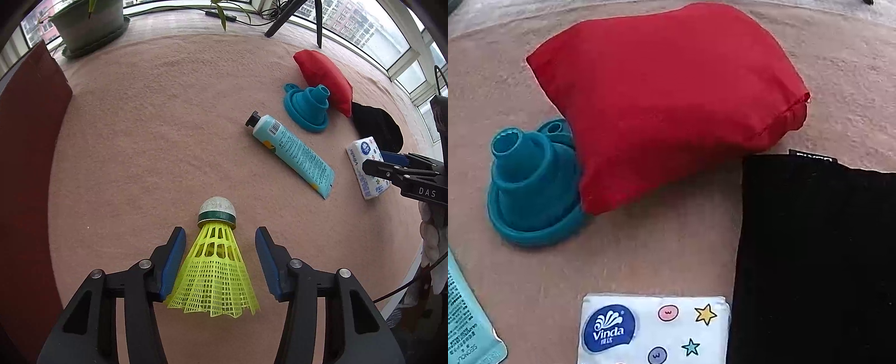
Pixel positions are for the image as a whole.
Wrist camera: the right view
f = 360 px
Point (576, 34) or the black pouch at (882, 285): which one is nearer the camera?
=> the black pouch at (882, 285)
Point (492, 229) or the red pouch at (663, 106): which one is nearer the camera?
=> the red pouch at (663, 106)
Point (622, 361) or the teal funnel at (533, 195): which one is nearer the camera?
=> point (622, 361)
